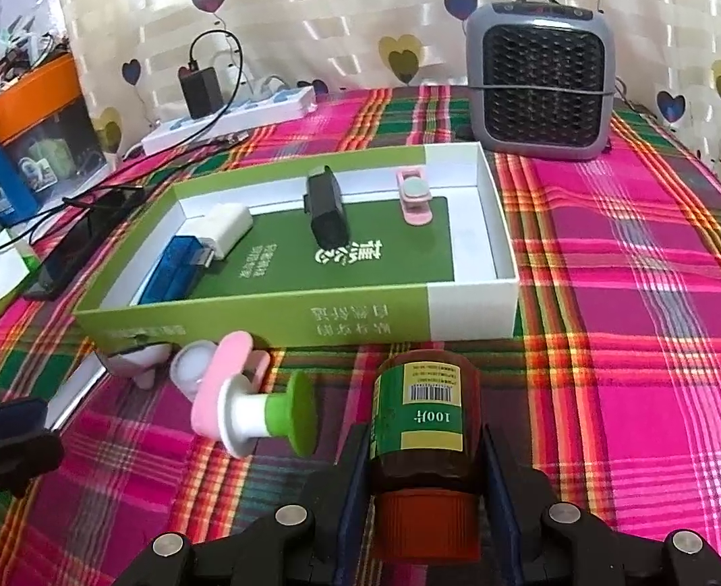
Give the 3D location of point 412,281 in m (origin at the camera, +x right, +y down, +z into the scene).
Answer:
(0.027, -0.006, 0.217)

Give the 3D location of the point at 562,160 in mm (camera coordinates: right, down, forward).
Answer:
(164, -114, 305)

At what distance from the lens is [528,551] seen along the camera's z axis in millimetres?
62

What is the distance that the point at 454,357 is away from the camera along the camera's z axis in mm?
110

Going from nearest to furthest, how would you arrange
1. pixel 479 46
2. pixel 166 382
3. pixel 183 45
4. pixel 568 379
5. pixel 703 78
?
pixel 568 379, pixel 166 382, pixel 479 46, pixel 703 78, pixel 183 45

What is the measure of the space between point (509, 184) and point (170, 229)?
26.0 centimetres

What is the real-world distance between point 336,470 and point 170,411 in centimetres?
12.9

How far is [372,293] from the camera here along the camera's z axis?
0.167 meters

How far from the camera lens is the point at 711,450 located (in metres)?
0.113

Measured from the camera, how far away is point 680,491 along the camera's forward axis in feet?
0.350

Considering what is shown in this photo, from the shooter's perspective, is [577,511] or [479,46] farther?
[479,46]

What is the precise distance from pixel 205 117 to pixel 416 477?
0.559 metres

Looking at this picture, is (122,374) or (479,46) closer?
(122,374)

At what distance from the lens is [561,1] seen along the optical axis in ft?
1.301

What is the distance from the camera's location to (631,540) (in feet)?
0.191

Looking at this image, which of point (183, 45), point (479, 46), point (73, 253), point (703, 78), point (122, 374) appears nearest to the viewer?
point (122, 374)

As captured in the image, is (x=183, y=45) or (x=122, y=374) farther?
(x=183, y=45)

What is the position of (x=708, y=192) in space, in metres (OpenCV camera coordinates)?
(0.285, -0.094, 0.250)

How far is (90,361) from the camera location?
15.0 centimetres

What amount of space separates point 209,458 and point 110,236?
287 millimetres

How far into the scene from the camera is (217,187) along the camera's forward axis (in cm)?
30.4

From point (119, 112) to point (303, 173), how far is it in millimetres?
469

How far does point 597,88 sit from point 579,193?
8.9 centimetres
